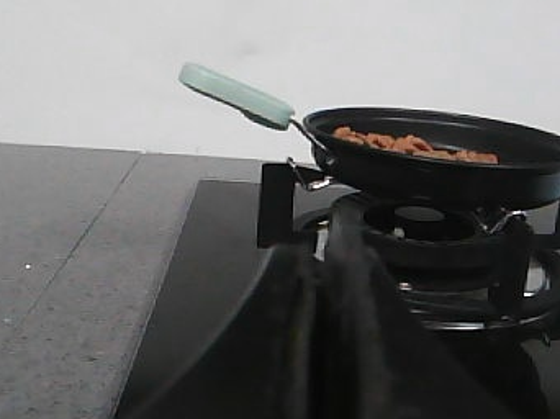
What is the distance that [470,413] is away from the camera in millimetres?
77

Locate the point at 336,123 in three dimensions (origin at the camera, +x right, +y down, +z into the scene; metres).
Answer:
(0.037, -0.056, 0.518)

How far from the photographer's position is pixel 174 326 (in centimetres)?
40.9

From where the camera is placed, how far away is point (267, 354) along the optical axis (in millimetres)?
90

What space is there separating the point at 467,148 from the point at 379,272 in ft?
1.461

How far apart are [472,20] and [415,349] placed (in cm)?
67.8

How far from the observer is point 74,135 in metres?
0.759

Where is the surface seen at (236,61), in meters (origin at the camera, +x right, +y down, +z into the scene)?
(-0.040, -0.137, 0.736)

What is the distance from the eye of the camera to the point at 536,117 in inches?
29.65

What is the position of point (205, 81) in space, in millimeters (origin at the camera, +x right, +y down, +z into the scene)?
(-39, -66, 413)

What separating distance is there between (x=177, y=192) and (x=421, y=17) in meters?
0.278

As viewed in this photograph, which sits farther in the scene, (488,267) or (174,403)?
(488,267)

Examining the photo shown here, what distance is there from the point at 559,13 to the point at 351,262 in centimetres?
68.0

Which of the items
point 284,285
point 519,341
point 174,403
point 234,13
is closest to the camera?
point 174,403

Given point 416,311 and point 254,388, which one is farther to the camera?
point 416,311

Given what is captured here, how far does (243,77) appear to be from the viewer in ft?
2.431

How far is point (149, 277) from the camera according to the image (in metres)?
0.473

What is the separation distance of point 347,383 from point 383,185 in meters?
0.326

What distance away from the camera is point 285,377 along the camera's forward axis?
0.086 m

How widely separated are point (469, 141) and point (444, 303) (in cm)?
16.1

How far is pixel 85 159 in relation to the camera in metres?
0.724

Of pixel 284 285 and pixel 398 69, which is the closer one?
pixel 284 285

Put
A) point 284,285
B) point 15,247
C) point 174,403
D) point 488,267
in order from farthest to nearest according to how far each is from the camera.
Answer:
point 15,247, point 488,267, point 284,285, point 174,403
